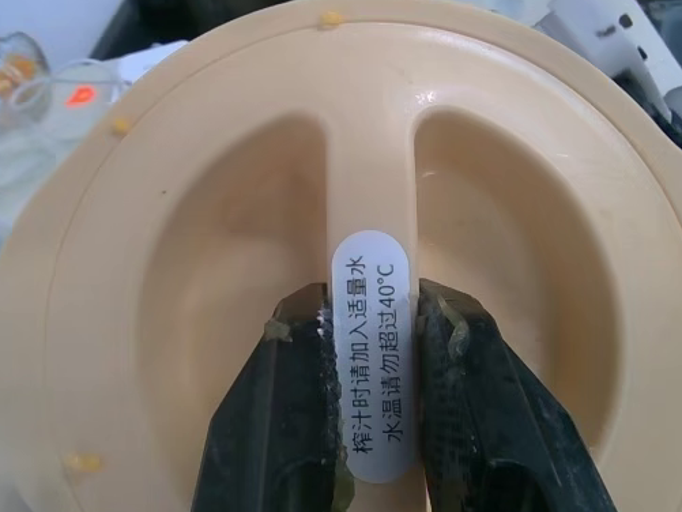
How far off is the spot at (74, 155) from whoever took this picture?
Roughly 103 mm.
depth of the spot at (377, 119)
About 102 mm from the camera.
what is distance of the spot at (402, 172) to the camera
Roughly 97 mm.
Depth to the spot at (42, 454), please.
That's 90 mm.
